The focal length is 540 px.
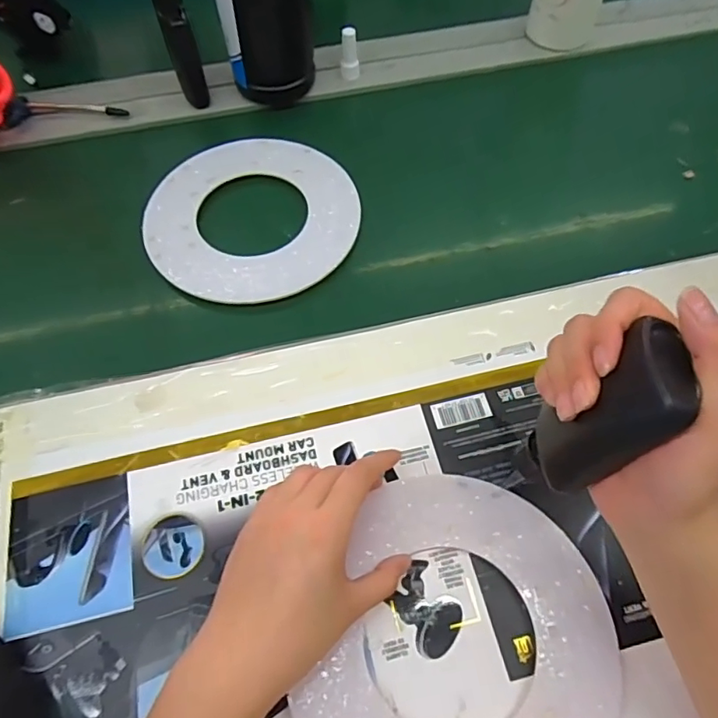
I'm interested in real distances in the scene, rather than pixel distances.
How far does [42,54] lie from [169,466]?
1.812 feet

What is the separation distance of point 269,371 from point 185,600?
0.168m

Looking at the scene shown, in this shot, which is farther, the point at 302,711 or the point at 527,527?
the point at 527,527

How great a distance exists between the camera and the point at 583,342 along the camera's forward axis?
0.259 meters

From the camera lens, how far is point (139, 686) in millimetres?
324

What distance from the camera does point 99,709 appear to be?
317mm

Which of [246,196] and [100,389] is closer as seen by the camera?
[100,389]

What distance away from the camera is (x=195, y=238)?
482 mm

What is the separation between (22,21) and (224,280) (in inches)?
15.57

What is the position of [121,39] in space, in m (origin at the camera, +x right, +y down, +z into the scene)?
(-0.531, -0.714, 1.203)

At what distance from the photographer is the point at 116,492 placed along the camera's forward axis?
14.77 inches

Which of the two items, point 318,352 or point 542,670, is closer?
point 542,670

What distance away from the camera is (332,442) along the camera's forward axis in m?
0.394

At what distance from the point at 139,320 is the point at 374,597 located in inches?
14.11

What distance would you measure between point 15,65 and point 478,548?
723 millimetres

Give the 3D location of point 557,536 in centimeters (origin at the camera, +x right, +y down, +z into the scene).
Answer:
(12.9, 11.5, 35.0)

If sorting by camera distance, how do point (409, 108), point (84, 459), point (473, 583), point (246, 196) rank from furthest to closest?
1. point (409, 108)
2. point (246, 196)
3. point (84, 459)
4. point (473, 583)

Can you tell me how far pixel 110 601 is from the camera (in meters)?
0.345

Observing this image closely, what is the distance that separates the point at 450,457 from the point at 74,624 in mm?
267

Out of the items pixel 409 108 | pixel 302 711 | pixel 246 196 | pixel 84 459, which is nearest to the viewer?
pixel 302 711

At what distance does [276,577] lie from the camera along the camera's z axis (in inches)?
10.98

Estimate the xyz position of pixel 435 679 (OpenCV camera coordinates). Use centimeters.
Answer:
(4.6, 19.1, 32.2)

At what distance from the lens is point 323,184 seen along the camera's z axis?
0.511 metres
